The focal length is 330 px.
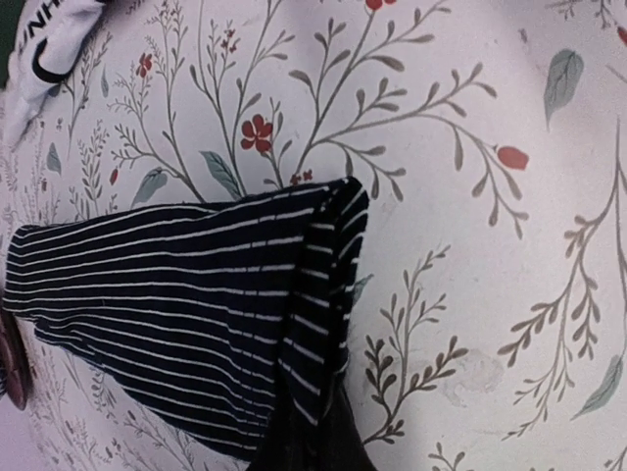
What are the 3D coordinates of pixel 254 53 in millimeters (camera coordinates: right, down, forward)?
(-23, -72, 122)

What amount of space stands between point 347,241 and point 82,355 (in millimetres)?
186

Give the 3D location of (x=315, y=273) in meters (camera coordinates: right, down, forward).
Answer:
(0.002, 0.013, 0.098)

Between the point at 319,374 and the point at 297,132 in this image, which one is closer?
the point at 319,374

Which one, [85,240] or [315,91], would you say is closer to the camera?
[315,91]

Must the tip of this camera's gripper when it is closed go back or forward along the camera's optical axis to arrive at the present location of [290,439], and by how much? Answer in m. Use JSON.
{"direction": "back", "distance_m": 0.029}

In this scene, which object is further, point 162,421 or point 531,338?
point 162,421

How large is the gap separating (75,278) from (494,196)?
8.26 inches

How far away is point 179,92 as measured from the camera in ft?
0.453

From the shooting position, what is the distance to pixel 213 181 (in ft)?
0.435

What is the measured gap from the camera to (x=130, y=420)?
0.174m

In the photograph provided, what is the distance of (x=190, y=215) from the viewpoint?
13.0cm

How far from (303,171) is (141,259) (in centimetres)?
8.6

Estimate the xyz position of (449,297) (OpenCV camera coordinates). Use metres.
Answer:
(0.045, 0.022, 0.101)

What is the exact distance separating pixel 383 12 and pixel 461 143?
5.6cm

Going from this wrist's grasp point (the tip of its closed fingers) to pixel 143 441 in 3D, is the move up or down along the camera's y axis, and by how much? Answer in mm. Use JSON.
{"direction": "down", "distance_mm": 87}

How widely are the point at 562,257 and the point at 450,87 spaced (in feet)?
0.216

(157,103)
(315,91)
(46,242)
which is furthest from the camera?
(46,242)

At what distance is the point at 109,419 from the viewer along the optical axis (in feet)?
0.612

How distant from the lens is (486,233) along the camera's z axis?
95mm

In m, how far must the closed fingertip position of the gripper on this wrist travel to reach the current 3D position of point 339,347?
0.025

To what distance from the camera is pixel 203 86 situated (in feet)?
0.435

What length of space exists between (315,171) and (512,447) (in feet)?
0.422

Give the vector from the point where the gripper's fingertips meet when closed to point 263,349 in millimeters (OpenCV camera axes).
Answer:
(-16, -13, 10)

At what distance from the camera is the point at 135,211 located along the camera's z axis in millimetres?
145

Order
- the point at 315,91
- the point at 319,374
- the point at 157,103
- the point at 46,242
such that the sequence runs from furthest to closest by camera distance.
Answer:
the point at 46,242
the point at 157,103
the point at 315,91
the point at 319,374

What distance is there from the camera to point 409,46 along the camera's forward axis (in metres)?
0.099
